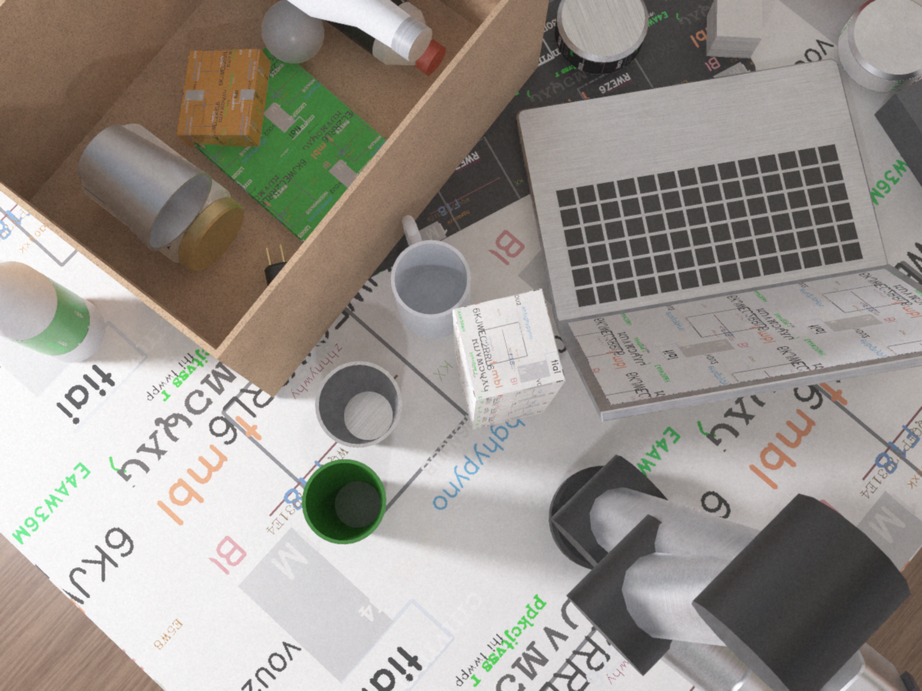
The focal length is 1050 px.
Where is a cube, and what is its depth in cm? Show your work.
Position in the image: (734, 28)
Edge pixels: (707, 29), (761, 29)
Size in the image = 761 - 707 = 54 px
True size: about 4.9 cm
Depth = focal length * true size / size in the image = 1050 * 4.9 / 54 = 95.3 cm
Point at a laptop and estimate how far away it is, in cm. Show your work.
Position in the image: (714, 240)
Edge pixels: (544, 268), (874, 211)
Size in the image = sqrt((874 - 544)^2 + (268 - 211)^2) = 335 px
True size: about 30.8 cm
Depth = focal length * true size / size in the image = 1050 * 30.8 / 335 = 96.5 cm
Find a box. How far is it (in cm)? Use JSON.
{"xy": [506, 358], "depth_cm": 73.3}
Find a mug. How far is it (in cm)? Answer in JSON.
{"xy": [429, 283], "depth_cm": 95.9}
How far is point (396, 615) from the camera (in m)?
0.912
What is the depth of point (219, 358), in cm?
72.9
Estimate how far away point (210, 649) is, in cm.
90.7
